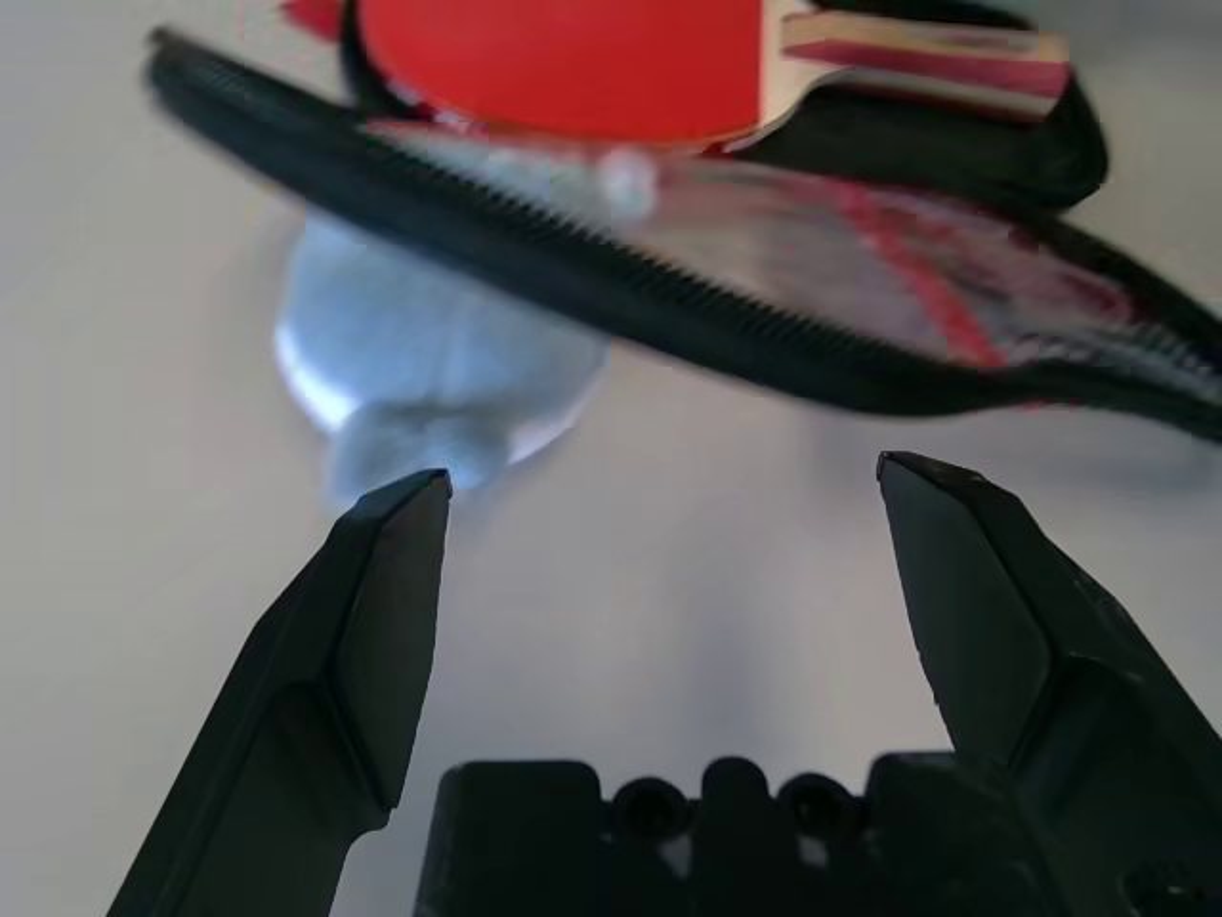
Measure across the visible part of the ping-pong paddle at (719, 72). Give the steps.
Physical span: about 24.7 cm
Edges: (382, 72), (1068, 72)
Span in the image = 1068 - 382 = 686 px
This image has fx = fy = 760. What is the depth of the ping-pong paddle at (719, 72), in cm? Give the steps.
Distance = focal length * physical span / span in the image = 760 * 24.7 / 686 = 27.4 cm
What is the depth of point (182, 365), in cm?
20.5
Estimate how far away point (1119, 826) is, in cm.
6.9
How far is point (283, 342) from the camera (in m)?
0.178
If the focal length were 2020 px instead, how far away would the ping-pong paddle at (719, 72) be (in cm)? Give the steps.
Distance = focal length * physical span / span in the image = 2020 * 24.7 / 686 = 72.7 cm
